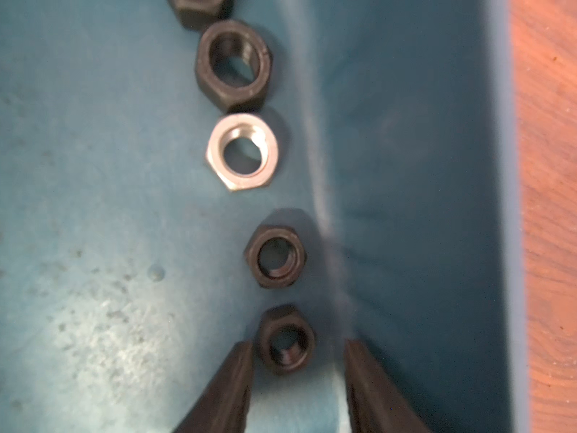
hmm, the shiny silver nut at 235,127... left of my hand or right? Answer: Left.
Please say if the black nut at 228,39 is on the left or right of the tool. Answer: Left.
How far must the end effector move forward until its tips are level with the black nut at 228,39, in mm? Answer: About 42 millimetres.
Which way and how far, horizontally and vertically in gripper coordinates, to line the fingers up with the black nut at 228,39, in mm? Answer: Left by 27 millimetres, up by 103 millimetres.
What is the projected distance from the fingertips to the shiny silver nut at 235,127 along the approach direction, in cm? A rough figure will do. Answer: About 3 centimetres.
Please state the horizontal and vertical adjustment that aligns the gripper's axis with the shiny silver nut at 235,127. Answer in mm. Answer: Left by 25 millimetres, up by 76 millimetres.
